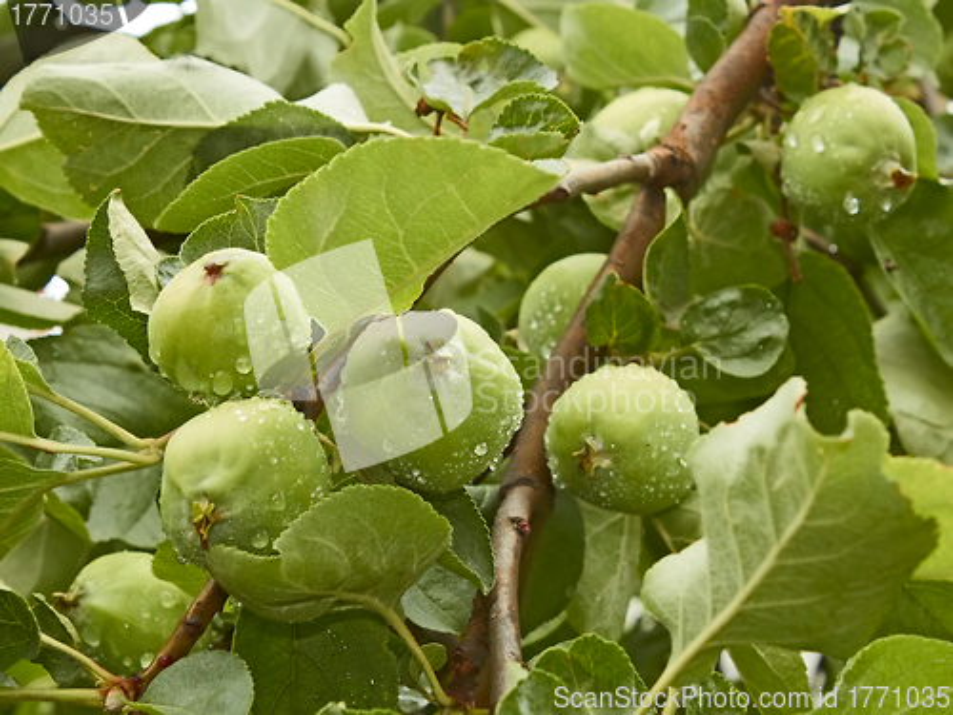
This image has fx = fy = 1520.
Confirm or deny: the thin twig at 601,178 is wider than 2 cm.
No.
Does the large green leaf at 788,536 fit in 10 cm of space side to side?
Yes.
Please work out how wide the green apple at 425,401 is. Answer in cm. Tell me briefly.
Something like 4.6 cm.
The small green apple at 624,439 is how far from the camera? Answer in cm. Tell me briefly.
41.7 cm.
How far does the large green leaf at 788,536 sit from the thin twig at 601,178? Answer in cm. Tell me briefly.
The distance is about 15.3 cm.
